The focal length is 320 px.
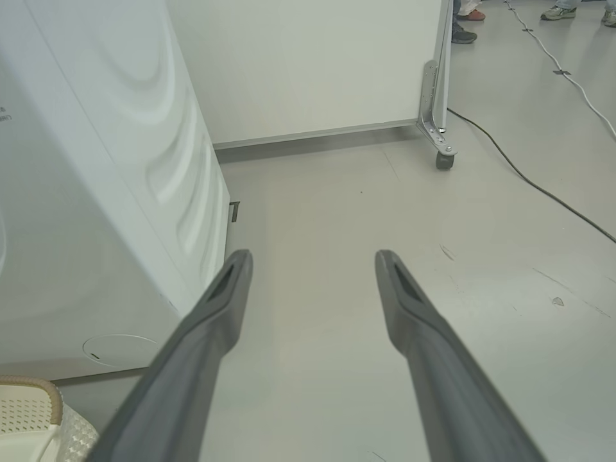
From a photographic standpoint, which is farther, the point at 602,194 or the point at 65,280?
the point at 602,194

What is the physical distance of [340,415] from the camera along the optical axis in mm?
448

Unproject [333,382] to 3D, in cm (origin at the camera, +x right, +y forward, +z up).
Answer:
(4.1, 48.8, -24.1)

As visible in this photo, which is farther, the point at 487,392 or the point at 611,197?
the point at 611,197

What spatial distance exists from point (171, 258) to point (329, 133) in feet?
2.188

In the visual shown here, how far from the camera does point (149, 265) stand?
357 millimetres

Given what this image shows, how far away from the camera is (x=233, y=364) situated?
0.528 metres

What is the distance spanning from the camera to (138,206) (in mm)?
352

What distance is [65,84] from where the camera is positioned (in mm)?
263

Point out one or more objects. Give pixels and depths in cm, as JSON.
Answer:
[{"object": "machine", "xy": [84, 192], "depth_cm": 27.7}, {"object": "caster", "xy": [444, 158], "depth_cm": 84.0}]

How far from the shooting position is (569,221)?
0.695 metres

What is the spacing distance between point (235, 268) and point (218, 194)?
0.703 m

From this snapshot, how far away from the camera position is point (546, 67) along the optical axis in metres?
1.430

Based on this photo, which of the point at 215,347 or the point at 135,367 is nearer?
the point at 215,347

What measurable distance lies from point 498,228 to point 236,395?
2.089ft

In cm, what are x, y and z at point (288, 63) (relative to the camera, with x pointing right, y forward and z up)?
(-5.0, 81.1, 41.3)

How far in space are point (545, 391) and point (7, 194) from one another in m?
0.684

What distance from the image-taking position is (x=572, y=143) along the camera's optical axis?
0.926 meters
